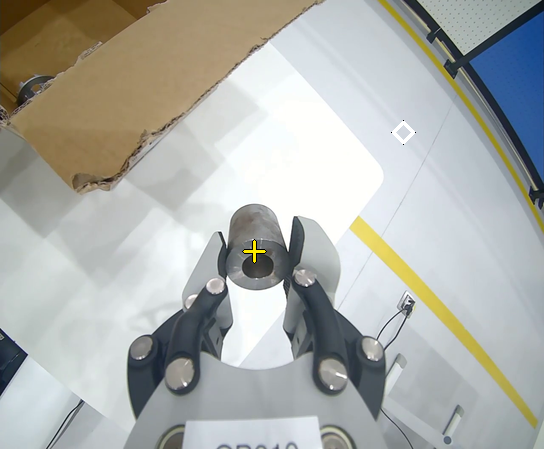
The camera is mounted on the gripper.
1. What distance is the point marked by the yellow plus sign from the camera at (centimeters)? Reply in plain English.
That's 11.0 centimeters.
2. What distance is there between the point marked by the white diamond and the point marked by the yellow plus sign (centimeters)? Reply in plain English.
That's roughly 160.4 centimeters.
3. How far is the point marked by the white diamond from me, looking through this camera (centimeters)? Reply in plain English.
Roughly 126.5 centimeters from the viewpoint.
